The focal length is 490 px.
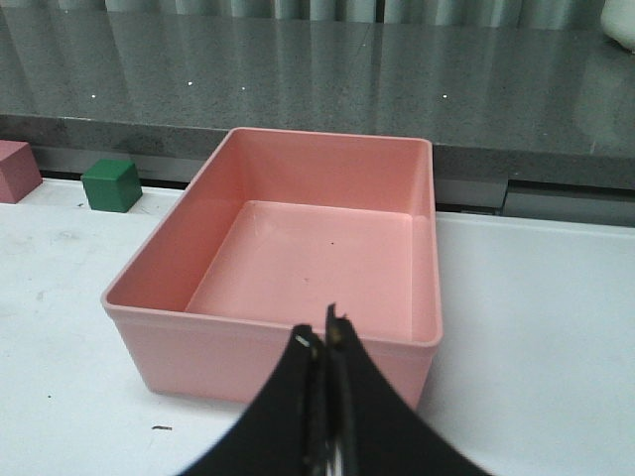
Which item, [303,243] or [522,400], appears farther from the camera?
[303,243]

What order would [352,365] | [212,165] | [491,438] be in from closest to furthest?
[352,365] < [491,438] < [212,165]

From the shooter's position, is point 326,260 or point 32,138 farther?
point 32,138

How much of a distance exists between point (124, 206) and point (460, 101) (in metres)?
0.478

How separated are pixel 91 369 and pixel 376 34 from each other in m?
0.841

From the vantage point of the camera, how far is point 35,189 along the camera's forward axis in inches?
26.57

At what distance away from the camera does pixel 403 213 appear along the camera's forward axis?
61.6 cm

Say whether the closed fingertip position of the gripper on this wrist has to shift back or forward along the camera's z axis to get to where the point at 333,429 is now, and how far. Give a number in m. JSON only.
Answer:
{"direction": "back", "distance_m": 0.022}

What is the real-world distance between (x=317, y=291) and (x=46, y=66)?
63.9 cm

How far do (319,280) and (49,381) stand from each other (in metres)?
0.260

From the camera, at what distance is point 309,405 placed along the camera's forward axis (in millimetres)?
81

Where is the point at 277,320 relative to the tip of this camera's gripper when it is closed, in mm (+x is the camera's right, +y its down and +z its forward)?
(-38, 58, 347)

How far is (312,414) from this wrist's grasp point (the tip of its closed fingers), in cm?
3.7

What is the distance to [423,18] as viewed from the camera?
3.615 ft

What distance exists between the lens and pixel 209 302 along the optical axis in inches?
19.07

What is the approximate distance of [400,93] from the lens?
722mm

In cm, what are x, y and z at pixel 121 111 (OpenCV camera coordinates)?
(-25.8, -15.4, 65.7)

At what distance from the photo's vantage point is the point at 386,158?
1.891ft

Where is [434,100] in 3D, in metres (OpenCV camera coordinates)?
(0.170, -0.179, 0.697)

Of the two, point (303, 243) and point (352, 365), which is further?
point (303, 243)

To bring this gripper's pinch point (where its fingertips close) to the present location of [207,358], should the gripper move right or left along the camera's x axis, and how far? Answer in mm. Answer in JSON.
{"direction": "left", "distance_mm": 81}

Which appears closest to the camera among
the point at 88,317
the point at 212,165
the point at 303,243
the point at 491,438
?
the point at 491,438

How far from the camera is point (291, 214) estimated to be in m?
0.616

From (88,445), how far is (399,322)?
0.277 m

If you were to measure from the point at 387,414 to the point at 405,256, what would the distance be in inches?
18.89

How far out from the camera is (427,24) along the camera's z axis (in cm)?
109.9

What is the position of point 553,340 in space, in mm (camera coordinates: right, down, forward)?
(218, 104, 451)
